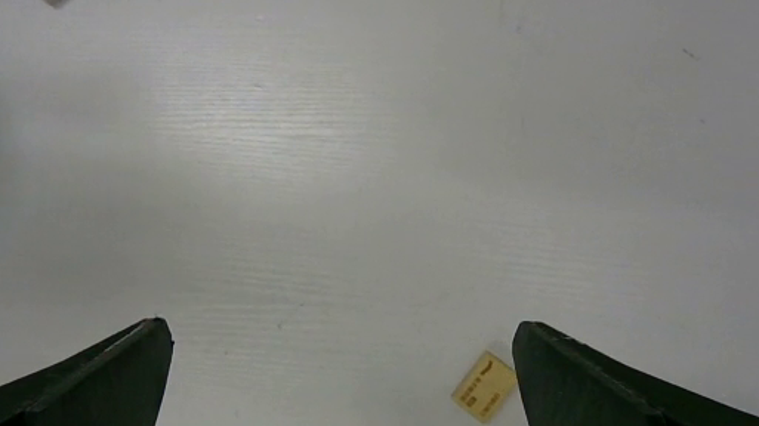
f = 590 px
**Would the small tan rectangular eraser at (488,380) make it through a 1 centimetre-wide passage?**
Nope

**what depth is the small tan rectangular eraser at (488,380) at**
~30.8 centimetres

